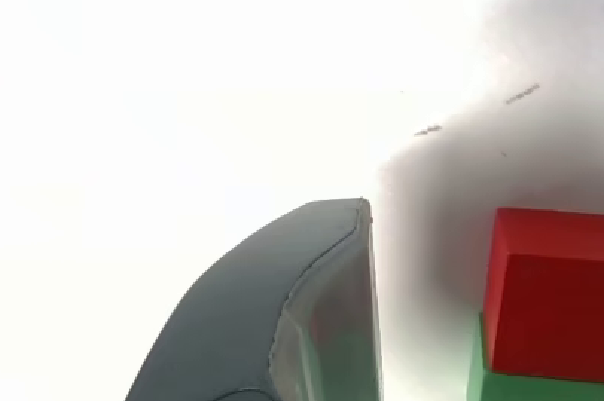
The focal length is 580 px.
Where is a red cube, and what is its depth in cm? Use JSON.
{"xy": [570, 275], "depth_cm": 16.1}
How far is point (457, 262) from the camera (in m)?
0.21
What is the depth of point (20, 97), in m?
0.20
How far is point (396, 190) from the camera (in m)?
0.20
